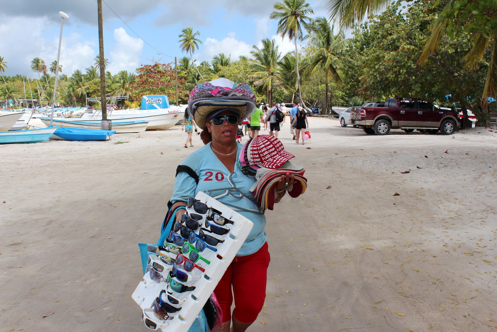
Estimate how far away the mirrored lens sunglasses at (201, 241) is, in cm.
192.2
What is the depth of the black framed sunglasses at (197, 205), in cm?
201.4
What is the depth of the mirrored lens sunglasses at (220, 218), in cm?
193.8
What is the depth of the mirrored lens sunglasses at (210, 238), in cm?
190.3
